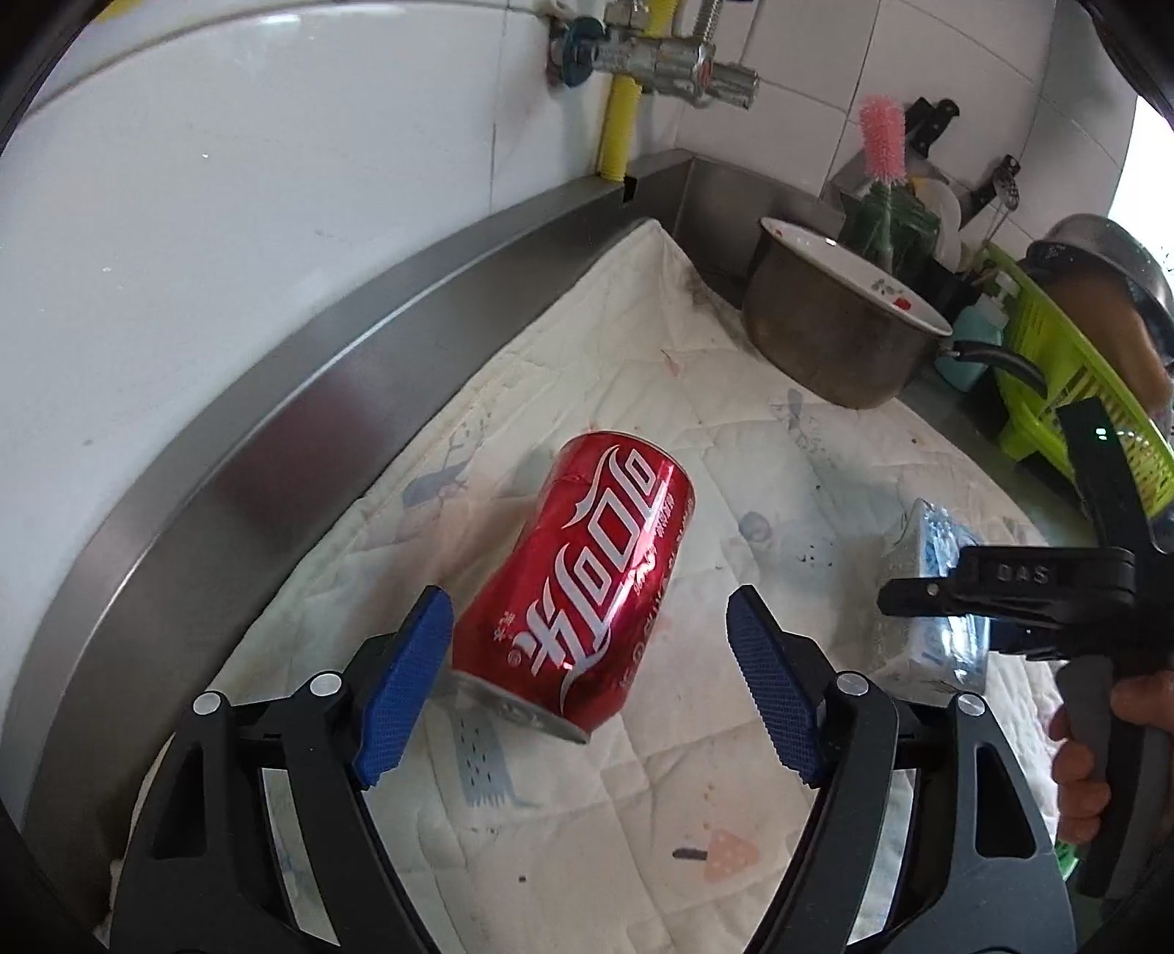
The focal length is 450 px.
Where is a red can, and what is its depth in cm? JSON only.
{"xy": [587, 586], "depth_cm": 13.6}
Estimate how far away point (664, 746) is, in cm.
16.2
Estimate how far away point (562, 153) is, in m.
0.216
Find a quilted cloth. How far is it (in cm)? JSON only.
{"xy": [587, 843], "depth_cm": 13.3}
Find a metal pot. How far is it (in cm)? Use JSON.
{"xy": [829, 329], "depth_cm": 28.0}
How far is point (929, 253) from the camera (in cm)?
39.2
